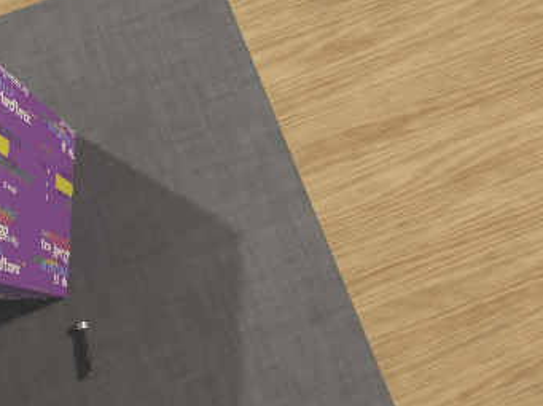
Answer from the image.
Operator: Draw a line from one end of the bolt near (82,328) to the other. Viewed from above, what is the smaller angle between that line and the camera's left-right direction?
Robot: 78°
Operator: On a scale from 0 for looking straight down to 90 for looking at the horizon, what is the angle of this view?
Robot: 15°
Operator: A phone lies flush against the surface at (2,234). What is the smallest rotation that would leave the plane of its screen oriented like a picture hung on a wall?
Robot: 0°
